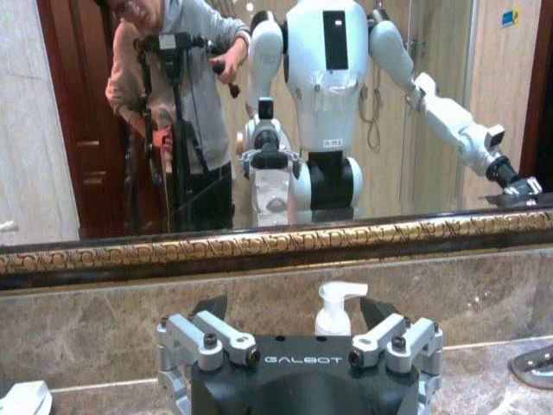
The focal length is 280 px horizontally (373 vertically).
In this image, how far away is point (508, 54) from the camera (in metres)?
1.49

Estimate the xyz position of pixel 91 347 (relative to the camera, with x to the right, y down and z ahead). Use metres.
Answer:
(-0.200, 0.111, 0.300)

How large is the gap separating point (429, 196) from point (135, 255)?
2.27 metres

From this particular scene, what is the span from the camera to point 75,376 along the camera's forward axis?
0.31 metres

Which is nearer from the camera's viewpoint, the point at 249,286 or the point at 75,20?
the point at 249,286

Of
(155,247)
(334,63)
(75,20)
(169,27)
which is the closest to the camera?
(155,247)

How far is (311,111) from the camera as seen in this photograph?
60.8 centimetres

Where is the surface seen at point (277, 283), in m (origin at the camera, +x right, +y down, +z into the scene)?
(-0.002, 0.057, 0.291)

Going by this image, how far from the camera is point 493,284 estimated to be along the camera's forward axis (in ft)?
0.97

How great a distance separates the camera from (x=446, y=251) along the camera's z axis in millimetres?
286

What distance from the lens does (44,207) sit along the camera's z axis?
80.4 cm

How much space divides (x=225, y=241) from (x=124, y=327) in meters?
0.13

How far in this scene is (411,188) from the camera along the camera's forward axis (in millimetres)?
2419

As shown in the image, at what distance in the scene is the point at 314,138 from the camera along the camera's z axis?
622 millimetres

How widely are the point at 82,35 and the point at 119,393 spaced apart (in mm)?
1451

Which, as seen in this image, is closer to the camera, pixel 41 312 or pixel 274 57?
pixel 41 312

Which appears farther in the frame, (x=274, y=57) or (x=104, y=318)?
(x=274, y=57)

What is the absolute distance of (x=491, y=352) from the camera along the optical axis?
0.981ft

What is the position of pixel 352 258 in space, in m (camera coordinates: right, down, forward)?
(0.074, 0.037, 0.286)

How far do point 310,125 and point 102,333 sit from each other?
0.47 meters

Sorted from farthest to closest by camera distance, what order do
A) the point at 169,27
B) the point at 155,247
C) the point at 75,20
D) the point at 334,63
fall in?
the point at 75,20 > the point at 169,27 > the point at 334,63 > the point at 155,247

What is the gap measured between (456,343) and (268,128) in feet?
1.17

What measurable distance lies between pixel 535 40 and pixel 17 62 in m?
2.02
